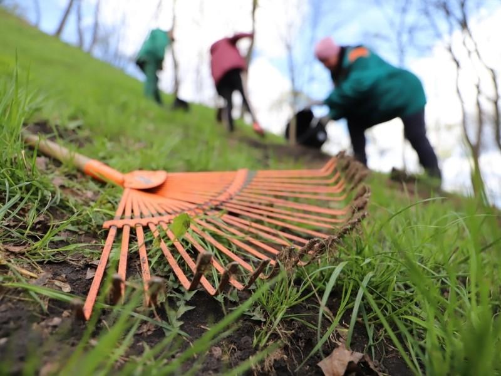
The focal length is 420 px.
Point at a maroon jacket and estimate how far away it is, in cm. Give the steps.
Position in the image: (227, 56)
Edge pixels: (214, 83), (240, 32)
Span in the image = √((240 - 214)² + (83 - 32)²) = 57 px
Real span ≈ 55.5 cm
Distance = focal length · real span / span in the image = 420 · 55.5 / 57 = 408.9 cm
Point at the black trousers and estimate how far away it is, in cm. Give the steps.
Position in the image: (410, 135)
Edge pixels: (348, 130), (433, 148)
Span in the image = √((433 - 348)² + (148 - 130)²) = 87 px
Real span ≈ 62.5 cm
Distance = focal length · real span / span in the image = 420 · 62.5 / 87 = 301.7 cm
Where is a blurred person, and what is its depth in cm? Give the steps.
Position in the image: (374, 98)
Edge pixels: (318, 42), (439, 170)
Span in the image = √((439 - 318)² + (170 - 42)²) = 176 px
Real span ≈ 127.9 cm
Distance = focal length · real span / span in the image = 420 · 127.9 / 176 = 305.2 cm
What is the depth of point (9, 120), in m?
1.494
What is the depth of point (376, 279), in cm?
128.7
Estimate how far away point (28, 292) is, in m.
1.083
